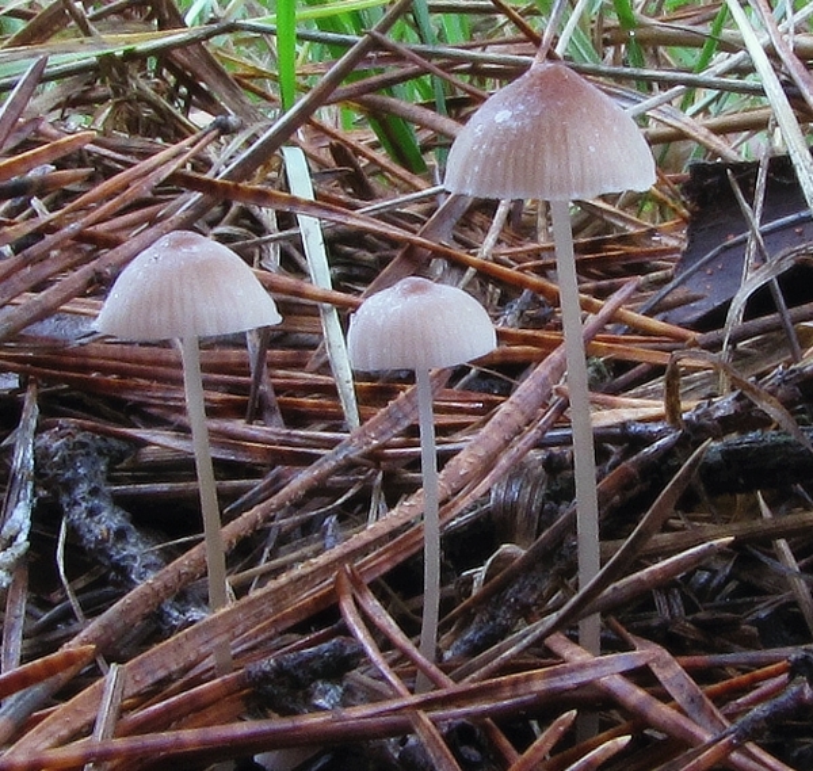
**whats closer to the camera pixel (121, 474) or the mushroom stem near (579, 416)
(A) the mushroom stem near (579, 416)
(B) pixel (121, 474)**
(A) the mushroom stem near (579, 416)

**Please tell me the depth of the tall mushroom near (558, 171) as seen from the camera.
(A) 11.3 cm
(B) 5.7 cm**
(A) 11.3 cm

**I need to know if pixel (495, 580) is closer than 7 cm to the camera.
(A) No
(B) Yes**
(A) No

